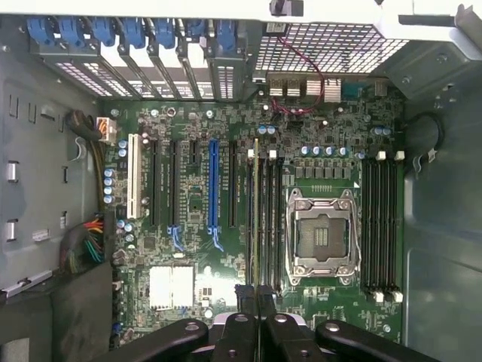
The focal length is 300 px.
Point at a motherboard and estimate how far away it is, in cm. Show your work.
Location: (228, 195)
Endpoints: (116, 216), (402, 213)
Span in pixels = sqrt((402 - 116)^2 + (216 - 213)^2) = 286 px
Physical span: about 30.7 cm
Distance = focal length * physical span / span in pixels = 300 * 30.7 / 286 = 32.2 cm
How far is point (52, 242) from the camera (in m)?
0.24
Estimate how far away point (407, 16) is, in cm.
18.8
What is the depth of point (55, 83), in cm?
23.6
